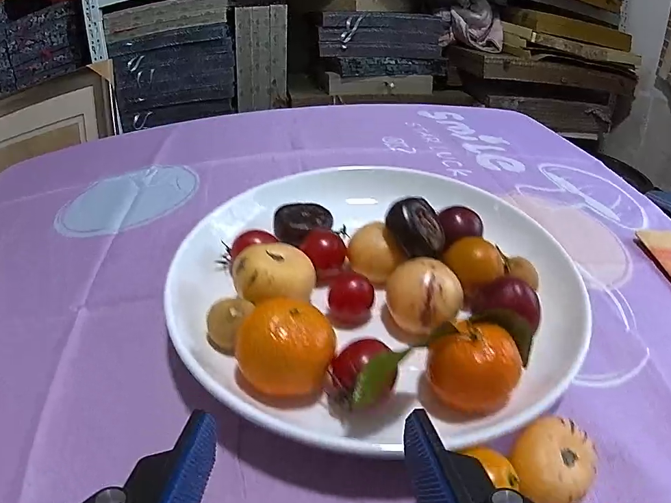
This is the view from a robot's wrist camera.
Q: Set the gripper width for the smooth orange fruit at pixel (283, 343): how wide is it? Answer in a sentence.
A: A gripper closing on the smooth orange fruit at pixel (283, 343) needs an opening of about 45 millimeters.
Q: Pick the farther one: the white plate at pixel (356, 195) or the smooth orange fruit at pixel (283, 343). Answer in a sentence.
A: Between the white plate at pixel (356, 195) and the smooth orange fruit at pixel (283, 343), the one lying at greater depth is the white plate.
